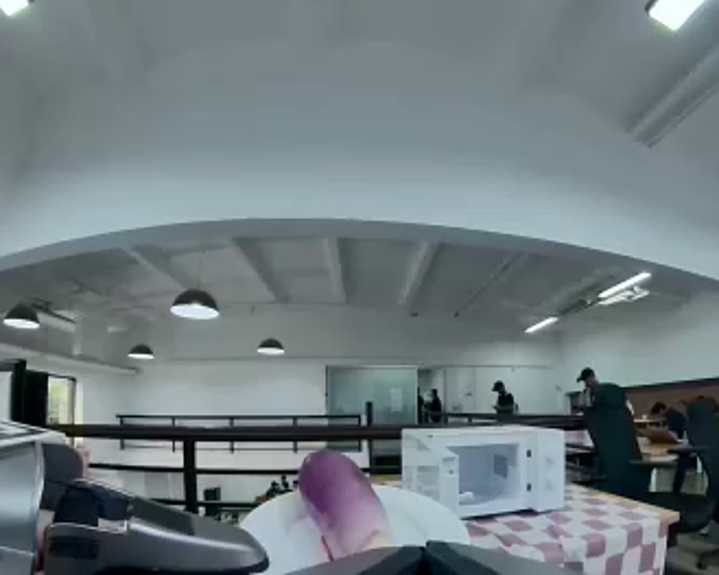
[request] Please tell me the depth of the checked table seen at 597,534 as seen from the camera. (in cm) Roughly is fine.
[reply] 51 cm
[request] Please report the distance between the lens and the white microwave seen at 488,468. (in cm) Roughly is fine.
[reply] 97 cm
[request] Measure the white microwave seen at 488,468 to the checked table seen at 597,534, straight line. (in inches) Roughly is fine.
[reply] 19 in
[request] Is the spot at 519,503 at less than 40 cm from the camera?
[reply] no
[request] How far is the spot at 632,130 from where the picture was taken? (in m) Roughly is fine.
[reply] 2.40 m
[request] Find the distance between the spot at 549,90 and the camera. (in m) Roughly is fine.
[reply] 2.48 m
